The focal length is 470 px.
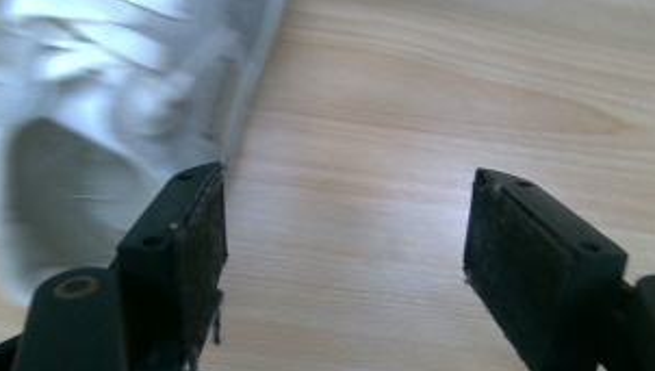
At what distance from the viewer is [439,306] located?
19.8 centimetres

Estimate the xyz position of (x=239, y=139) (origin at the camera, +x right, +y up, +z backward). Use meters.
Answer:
(-0.033, 0.017, -0.177)

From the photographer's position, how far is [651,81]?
0.566ft

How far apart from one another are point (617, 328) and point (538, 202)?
0.95 inches

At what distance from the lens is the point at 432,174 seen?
0.182m

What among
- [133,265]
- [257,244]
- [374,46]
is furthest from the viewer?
[257,244]

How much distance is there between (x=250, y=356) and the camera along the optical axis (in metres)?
0.205

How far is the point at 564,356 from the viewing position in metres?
0.076

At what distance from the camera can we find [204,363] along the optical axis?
0.206 m

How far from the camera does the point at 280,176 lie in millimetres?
181

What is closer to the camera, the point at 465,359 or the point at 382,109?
the point at 382,109

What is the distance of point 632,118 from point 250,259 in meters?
0.154

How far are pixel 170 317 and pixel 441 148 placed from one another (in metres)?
0.130

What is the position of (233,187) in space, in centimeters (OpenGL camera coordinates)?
(-3.7, -0.1, -18.3)

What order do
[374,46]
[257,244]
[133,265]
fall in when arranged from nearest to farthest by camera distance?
[133,265]
[374,46]
[257,244]

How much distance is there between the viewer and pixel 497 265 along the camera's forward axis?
0.093 meters

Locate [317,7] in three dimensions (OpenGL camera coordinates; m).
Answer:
(-0.004, 0.062, -0.164)

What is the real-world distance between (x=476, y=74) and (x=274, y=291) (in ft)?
0.379

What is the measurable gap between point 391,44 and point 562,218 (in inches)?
4.10

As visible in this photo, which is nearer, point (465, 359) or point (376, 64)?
point (376, 64)

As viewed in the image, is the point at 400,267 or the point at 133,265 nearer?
the point at 133,265

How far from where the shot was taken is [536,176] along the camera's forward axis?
0.182 meters

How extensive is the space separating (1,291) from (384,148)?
0.171 metres
